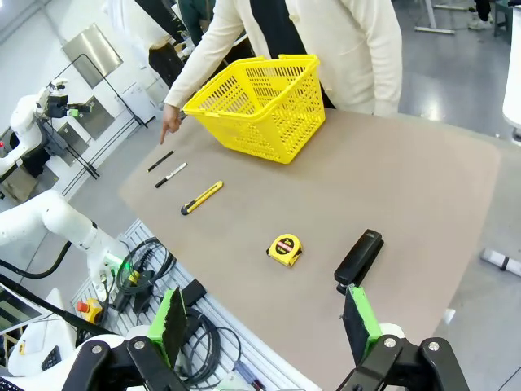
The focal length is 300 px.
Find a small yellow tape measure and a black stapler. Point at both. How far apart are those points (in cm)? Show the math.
Small yellow tape measure: pixel (285, 250), depth ≈ 56.6 cm
Black stapler: pixel (356, 262), depth ≈ 45.8 cm
Offset across the image ≈ 10.9 cm
Depth offset = 56.6 - 45.8 = 10.8 cm
Distance = √(offset across the image² + depth offset²) = √(10.9² + 10.8²) = 15.3 cm
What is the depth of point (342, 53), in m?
0.703
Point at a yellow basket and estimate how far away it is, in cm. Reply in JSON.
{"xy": [242, 103], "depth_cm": 93.1}
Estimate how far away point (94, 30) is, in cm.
328.4
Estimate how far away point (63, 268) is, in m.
2.903
